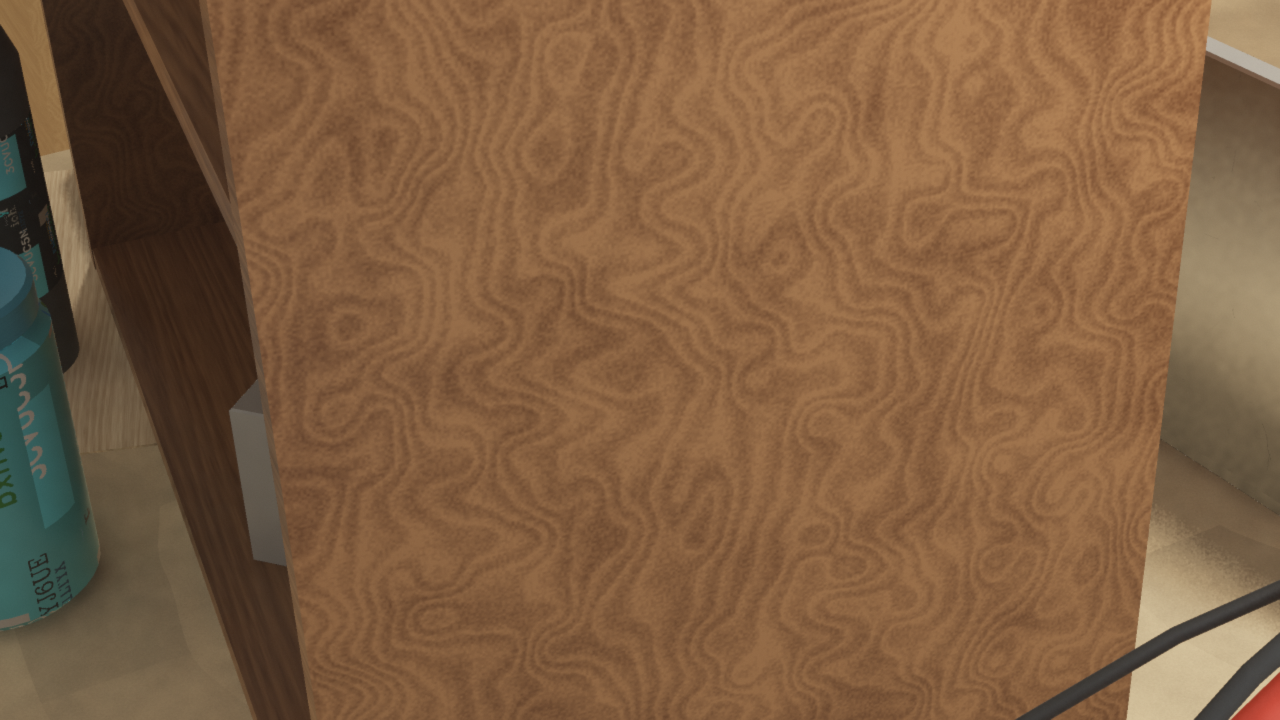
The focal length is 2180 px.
Prompt: Say whether point [1064, 247] sits closer to the lens than point [86, 668] does.
Response: Yes.

Prompt: Could you tell me how far apart point [1064, 247] and point [63, 214] really are?
Response: The vector from point [1064, 247] to point [63, 214] has a length of 620 millimeters.

Prompt: What's the distance to point [1159, 467] from the camera position?
Response: The distance between the lens and point [1159, 467] is 848 millimeters.

Prompt: I want to know how far point [1000, 58] is from the camera.
Response: The depth of point [1000, 58] is 524 millimeters.

Prompt: what is distance between point [86, 668] and point [1159, 467]
Response: The straight-line distance between point [86, 668] and point [1159, 467] is 410 millimeters.

Prompt: Can you tell if point [63, 214] is more than 520 millimeters away from the camera?
Response: Yes.

